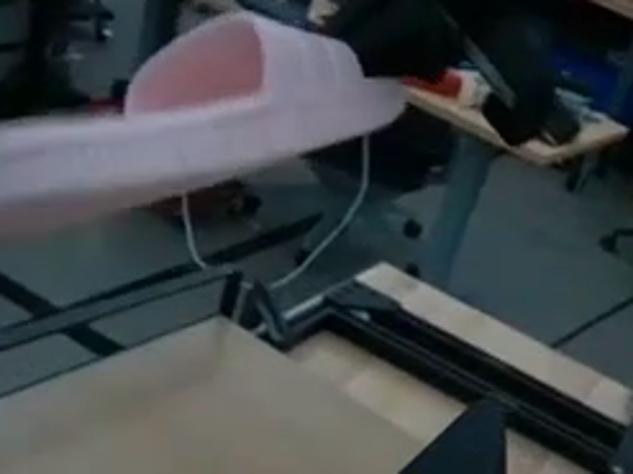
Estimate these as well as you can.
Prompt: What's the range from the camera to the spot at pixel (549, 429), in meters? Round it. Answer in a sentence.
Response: The camera is separated from the spot at pixel (549, 429) by 0.7 m.

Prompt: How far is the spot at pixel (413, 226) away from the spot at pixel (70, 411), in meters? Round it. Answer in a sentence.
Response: Going straight from the spot at pixel (413, 226) to the spot at pixel (70, 411) covers 3.1 m.

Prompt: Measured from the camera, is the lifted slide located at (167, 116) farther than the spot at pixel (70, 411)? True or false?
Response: False

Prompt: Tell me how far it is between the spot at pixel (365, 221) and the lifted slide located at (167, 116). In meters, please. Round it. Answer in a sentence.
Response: The real-world distance between the spot at pixel (365, 221) and the lifted slide located at (167, 116) is approximately 3.0 m.

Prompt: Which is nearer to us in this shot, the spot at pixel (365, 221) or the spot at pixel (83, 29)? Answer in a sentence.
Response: Between the spot at pixel (365, 221) and the spot at pixel (83, 29), the one closer to the camera is the spot at pixel (365, 221).

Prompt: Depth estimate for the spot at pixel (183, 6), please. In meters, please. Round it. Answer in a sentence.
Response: The camera sees the spot at pixel (183, 6) at a depth of 3.3 m.

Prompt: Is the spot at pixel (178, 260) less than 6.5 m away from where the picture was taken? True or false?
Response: True

